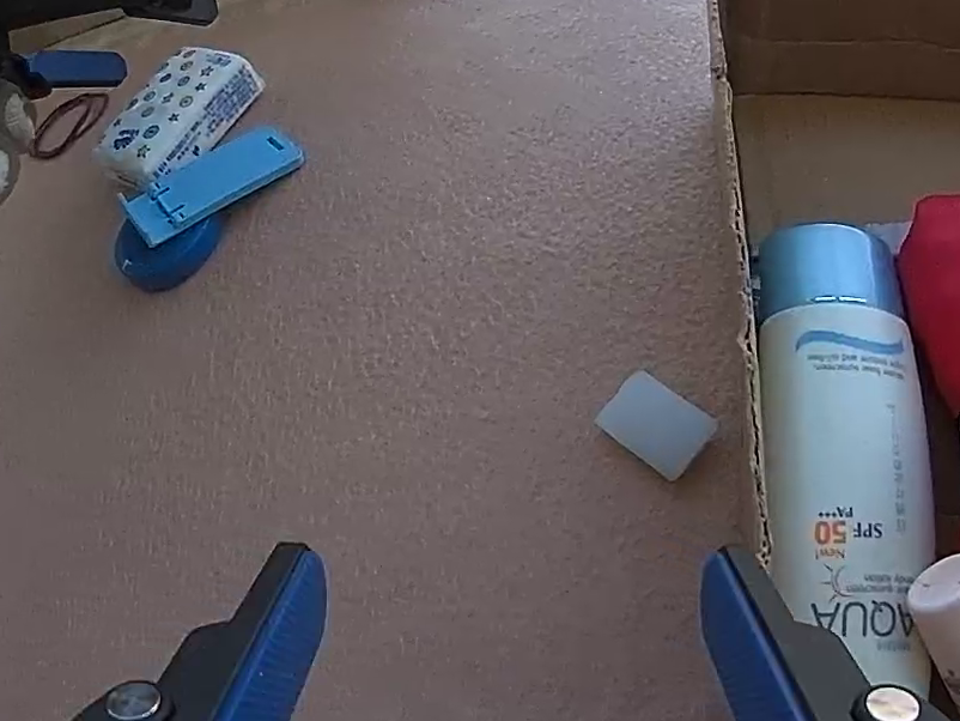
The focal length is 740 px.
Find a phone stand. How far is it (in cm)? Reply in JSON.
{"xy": [201, 207], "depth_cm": 27.7}
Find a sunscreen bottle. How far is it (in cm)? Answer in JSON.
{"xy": [840, 446], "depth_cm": 16.6}
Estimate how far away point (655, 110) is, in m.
0.27
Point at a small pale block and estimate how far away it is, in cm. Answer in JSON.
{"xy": [656, 425], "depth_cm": 20.7}
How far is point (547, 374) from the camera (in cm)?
23.1
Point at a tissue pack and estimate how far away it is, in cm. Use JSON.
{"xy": [178, 110], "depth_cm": 29.7}
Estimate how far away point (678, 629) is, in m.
0.19
